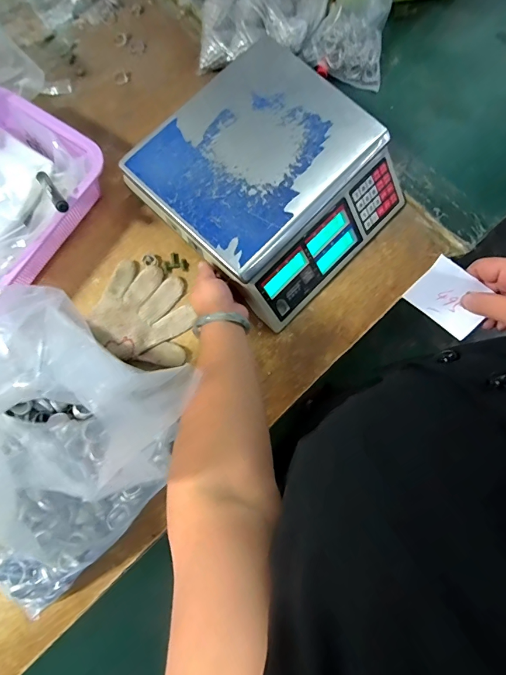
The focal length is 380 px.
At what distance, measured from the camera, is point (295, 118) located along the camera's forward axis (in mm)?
495

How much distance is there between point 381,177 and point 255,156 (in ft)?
0.589

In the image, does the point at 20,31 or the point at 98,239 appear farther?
the point at 20,31

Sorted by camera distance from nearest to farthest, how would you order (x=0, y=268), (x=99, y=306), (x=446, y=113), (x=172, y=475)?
(x=172, y=475) < (x=0, y=268) < (x=99, y=306) < (x=446, y=113)

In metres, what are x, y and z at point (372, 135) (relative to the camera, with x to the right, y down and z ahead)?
(0.155, -0.260, 0.494)

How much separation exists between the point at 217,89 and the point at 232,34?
0.166 metres

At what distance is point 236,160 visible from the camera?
0.485 meters

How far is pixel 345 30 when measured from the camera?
57.5cm

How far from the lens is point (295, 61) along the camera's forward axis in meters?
0.511

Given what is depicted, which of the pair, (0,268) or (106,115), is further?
(106,115)

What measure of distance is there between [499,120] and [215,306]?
55.0cm

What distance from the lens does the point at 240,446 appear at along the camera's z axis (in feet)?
0.996

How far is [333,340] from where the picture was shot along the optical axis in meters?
0.539

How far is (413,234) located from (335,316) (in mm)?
177

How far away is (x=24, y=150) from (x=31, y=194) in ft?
0.211

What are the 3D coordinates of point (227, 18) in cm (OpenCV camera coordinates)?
(-3.9, -48.5, 58.2)

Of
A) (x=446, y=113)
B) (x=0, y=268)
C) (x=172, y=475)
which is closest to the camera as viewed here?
(x=172, y=475)

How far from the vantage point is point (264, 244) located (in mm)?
470

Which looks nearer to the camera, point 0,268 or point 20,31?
point 0,268

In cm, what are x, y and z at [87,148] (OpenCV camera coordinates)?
(-22.3, -25.4, 51.6)

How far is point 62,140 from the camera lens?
0.524 m

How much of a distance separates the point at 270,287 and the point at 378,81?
0.389 metres

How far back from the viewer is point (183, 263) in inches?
21.99
